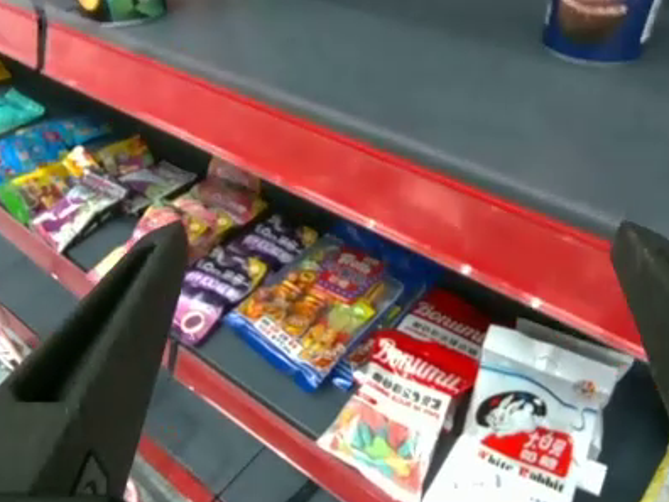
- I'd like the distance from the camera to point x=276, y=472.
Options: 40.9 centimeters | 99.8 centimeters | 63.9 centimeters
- 99.8 centimeters
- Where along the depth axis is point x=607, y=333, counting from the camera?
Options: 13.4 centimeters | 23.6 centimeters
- 23.6 centimeters
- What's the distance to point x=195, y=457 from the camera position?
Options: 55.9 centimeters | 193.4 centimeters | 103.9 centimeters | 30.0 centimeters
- 103.9 centimeters
